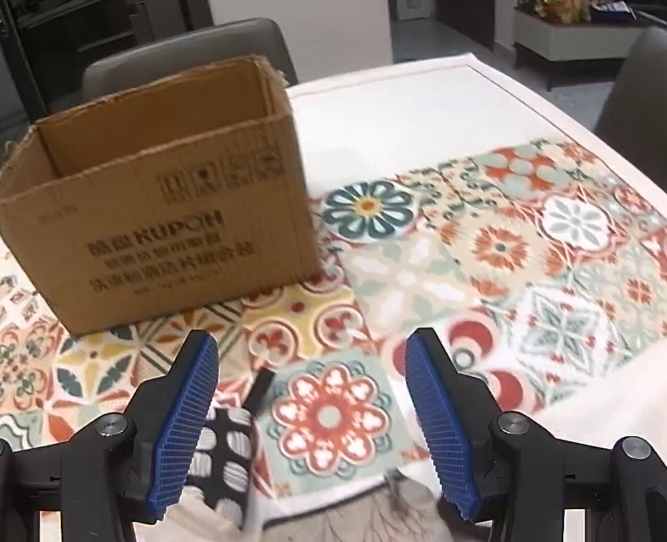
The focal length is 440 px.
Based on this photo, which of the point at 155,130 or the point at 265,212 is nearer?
the point at 265,212

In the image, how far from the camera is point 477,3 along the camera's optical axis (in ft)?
8.330

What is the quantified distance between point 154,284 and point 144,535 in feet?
0.623

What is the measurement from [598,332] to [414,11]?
3.611m

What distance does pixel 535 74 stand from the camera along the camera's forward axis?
2.247m

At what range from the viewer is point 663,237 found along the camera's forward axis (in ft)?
1.146

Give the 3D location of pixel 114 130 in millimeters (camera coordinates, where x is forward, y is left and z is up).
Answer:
(365, 207, 129)

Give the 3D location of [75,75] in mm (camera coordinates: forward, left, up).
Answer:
(2795, 2039, 1502)

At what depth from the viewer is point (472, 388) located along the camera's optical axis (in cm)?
9.4

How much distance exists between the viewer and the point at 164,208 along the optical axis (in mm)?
279

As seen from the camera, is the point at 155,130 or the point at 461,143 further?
the point at 461,143

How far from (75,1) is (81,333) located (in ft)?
10.963

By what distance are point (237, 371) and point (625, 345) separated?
297 mm

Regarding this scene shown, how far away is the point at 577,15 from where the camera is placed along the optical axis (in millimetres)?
1847

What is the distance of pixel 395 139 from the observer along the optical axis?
1.682 feet

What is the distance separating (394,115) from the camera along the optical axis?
55.8 centimetres
